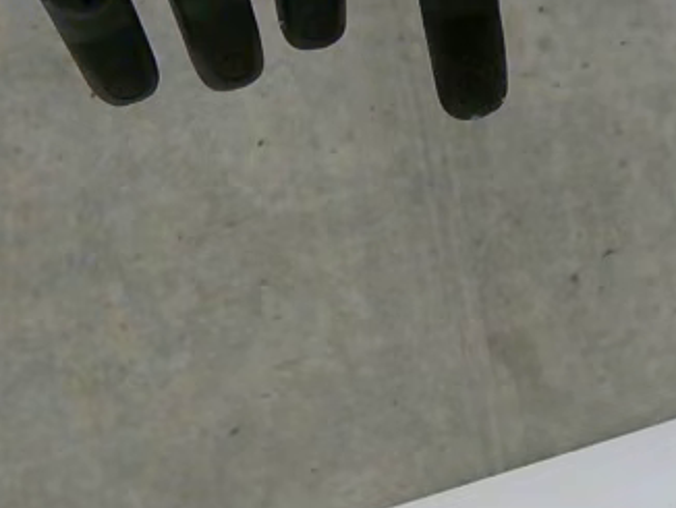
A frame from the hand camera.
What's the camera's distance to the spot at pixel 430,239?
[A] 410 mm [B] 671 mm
[B] 671 mm
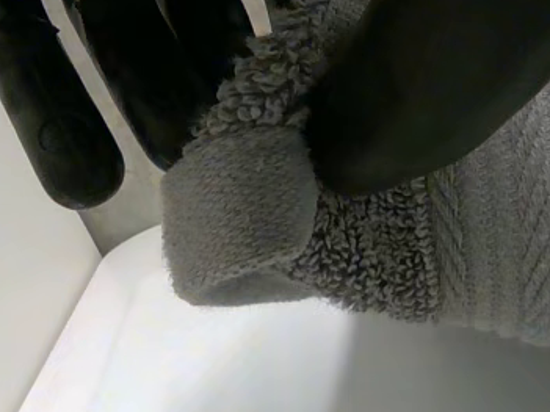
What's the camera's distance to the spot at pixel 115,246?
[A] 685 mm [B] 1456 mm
[A] 685 mm
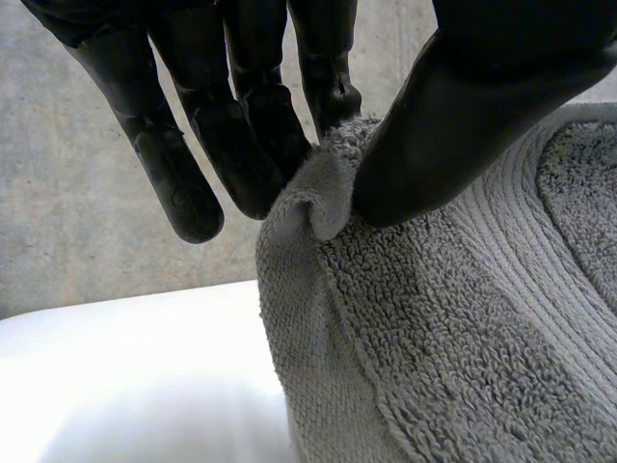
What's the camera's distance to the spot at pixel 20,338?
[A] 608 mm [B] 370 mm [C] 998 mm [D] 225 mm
[B] 370 mm
